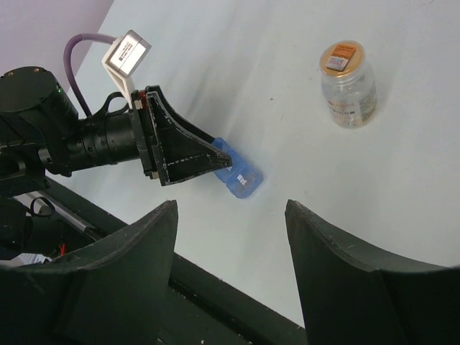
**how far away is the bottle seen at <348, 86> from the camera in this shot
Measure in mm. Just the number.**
257

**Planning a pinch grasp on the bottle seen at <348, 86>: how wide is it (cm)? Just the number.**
5.0

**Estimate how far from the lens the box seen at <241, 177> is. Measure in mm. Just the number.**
349

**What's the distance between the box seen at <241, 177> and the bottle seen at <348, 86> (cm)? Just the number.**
15.8

